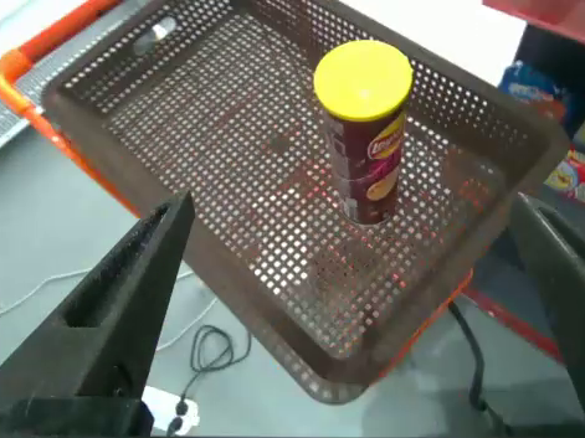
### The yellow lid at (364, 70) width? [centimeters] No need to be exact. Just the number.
7

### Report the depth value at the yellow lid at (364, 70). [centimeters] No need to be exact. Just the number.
30

